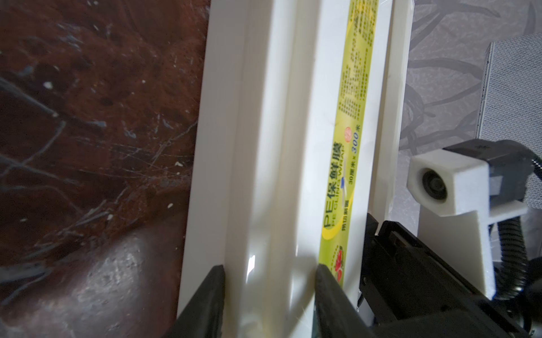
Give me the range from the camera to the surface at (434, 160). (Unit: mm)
112 millimeters.
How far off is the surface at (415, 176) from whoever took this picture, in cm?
I'd estimate 12.4 centimeters.
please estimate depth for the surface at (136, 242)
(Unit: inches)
Maybe 4.4 inches.
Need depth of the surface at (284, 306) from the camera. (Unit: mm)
80 millimeters.
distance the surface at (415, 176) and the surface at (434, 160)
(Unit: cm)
Somewhere around 1.5 centimeters.
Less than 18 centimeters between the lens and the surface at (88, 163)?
Yep.
